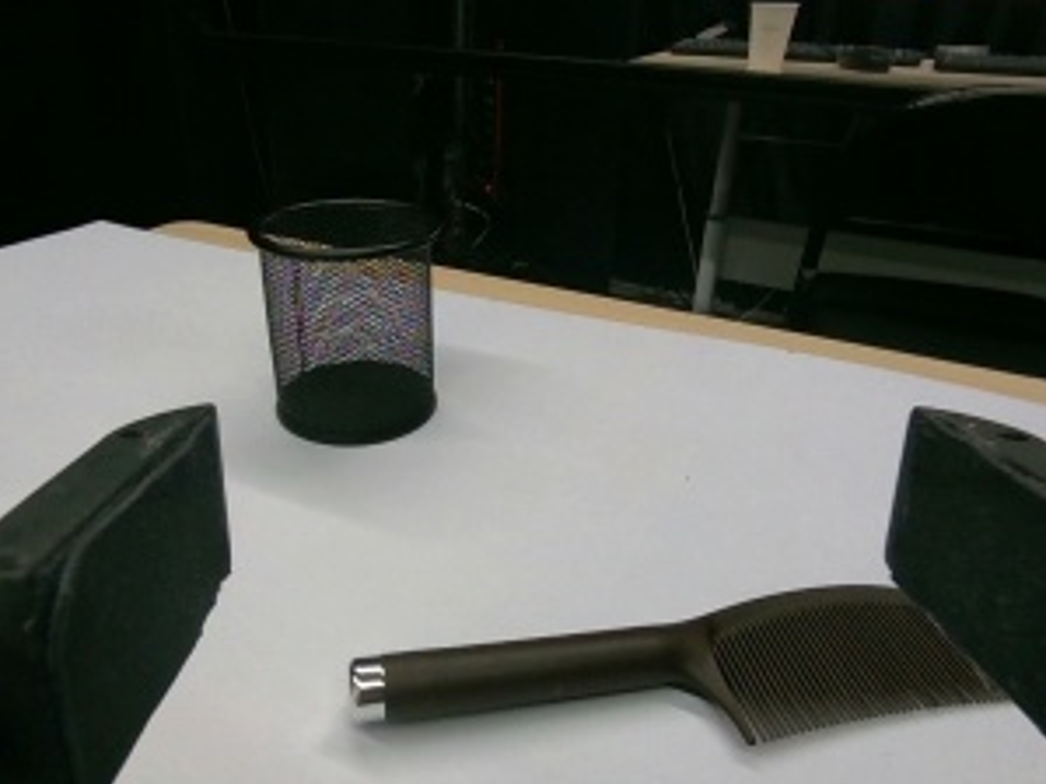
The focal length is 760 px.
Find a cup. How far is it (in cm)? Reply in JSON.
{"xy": [337, 379], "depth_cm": 35.2}
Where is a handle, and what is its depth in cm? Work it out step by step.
Pixel: (470, 680)
Edge pixels: (356, 691), (679, 657)
Size in pixels = √((679 − 356)² + (691 − 657)²) = 325 px
Physical size ≈ 10.0 cm
Depth = focal length × physical size / size in pixels = 760 × 10.0 / 325 = 23.4 cm
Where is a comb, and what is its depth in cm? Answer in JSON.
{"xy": [813, 659], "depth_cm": 24.2}
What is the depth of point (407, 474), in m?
0.348
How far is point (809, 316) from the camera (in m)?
1.082
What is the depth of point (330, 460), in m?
0.356
